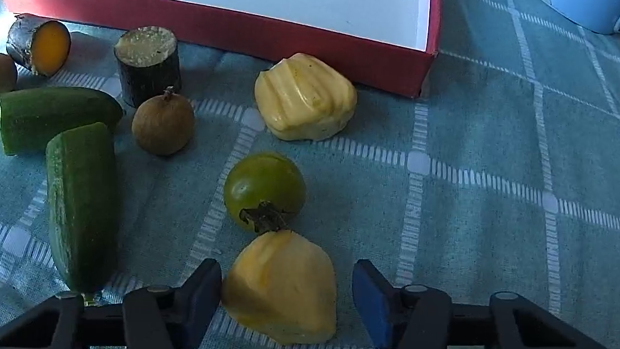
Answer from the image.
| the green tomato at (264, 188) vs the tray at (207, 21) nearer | the green tomato |
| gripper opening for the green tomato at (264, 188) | 3 cm |
